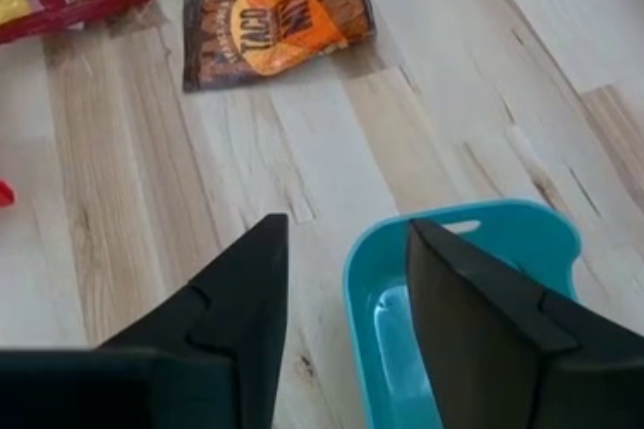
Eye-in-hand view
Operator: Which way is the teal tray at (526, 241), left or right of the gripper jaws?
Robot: Right
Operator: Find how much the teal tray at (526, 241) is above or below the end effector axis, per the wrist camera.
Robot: Down by 3.1 in
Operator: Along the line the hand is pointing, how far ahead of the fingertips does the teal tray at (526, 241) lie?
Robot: About 5.1 in
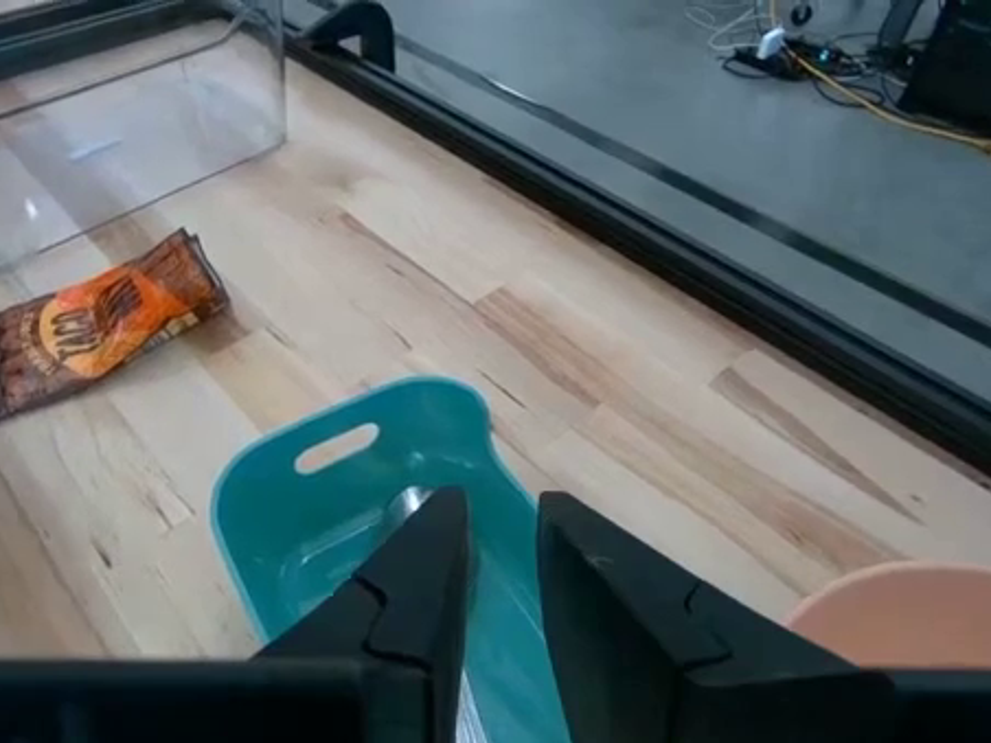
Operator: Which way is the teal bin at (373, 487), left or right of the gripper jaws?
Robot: Left
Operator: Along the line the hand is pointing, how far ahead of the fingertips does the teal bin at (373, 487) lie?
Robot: About 6.2 in
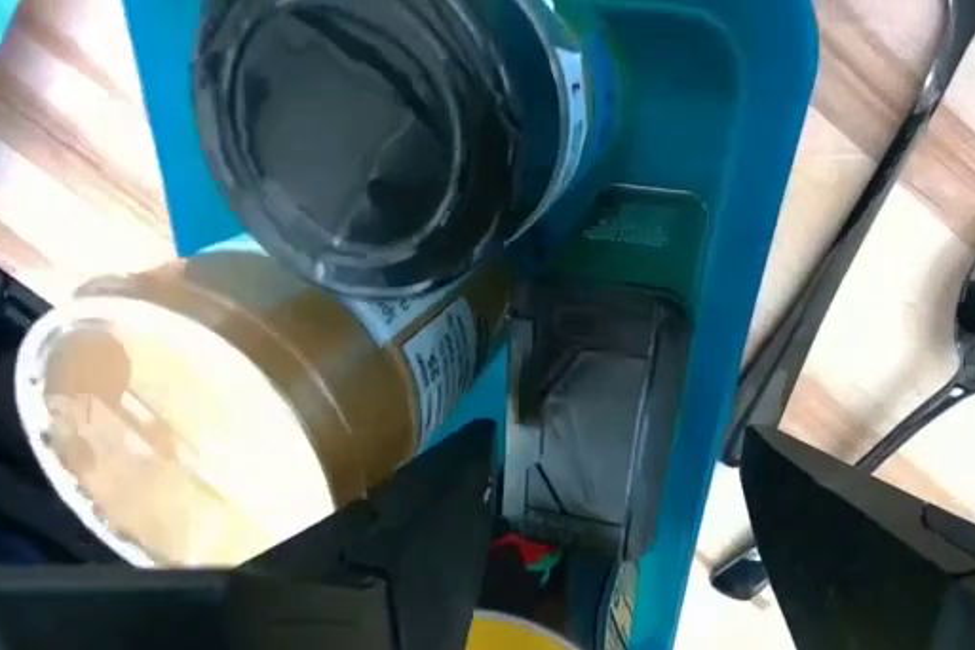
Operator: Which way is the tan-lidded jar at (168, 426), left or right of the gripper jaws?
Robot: Left
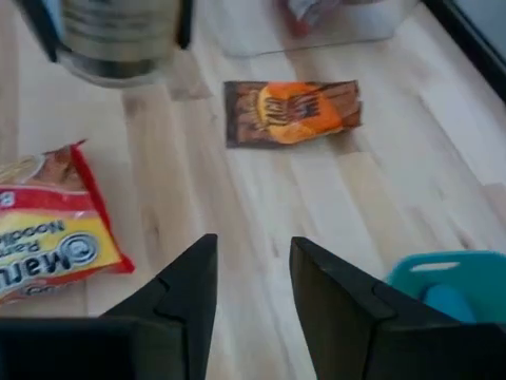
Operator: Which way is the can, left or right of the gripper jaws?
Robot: Left
